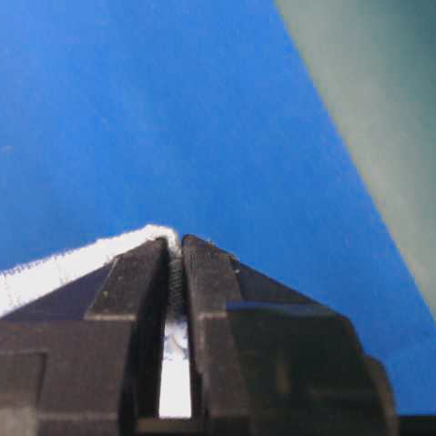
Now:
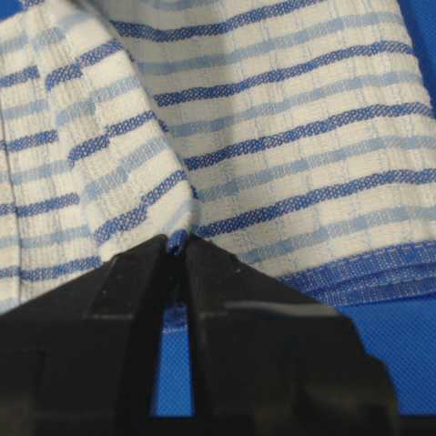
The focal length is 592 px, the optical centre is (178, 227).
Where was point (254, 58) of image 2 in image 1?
out of view
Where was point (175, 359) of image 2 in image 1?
out of view
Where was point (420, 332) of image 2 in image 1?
out of view
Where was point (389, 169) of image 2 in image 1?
out of view
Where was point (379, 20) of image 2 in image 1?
out of view
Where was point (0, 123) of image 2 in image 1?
out of view
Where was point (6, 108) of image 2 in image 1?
out of view
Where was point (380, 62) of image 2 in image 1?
out of view
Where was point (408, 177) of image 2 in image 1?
out of view
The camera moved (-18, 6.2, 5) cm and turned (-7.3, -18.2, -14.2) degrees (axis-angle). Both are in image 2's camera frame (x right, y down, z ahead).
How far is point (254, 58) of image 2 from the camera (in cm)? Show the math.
Same point in image 1: out of view, so can't triangulate
Depth by eye ≈ 22.9 cm
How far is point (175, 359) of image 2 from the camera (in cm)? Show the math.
Same point in image 1: out of view, so can't triangulate
Depth by eye ≈ 21.4 cm
